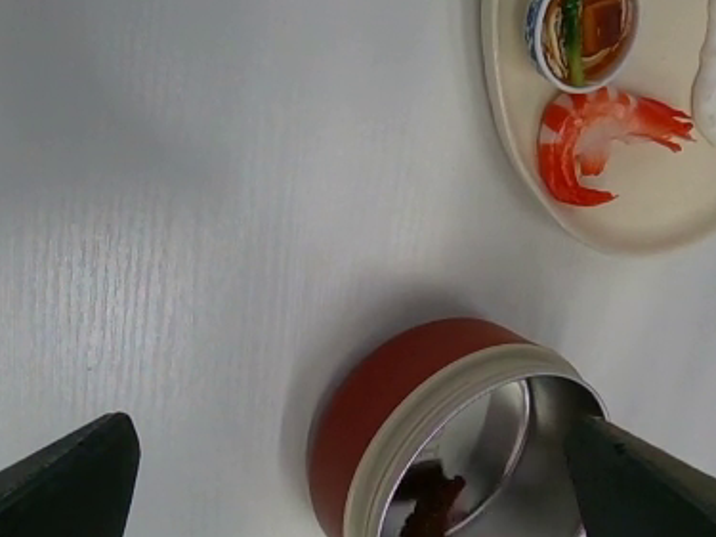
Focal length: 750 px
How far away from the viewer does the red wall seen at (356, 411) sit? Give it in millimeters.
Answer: 263 millimeters.
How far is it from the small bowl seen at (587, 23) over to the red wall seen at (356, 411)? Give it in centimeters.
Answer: 15.3 centimeters.
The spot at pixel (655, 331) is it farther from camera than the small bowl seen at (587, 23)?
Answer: Yes.
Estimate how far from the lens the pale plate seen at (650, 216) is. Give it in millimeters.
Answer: 328 millimeters.
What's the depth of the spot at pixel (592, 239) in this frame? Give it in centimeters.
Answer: 30.9 centimeters.
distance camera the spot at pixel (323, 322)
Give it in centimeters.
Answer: 27.2 centimeters.
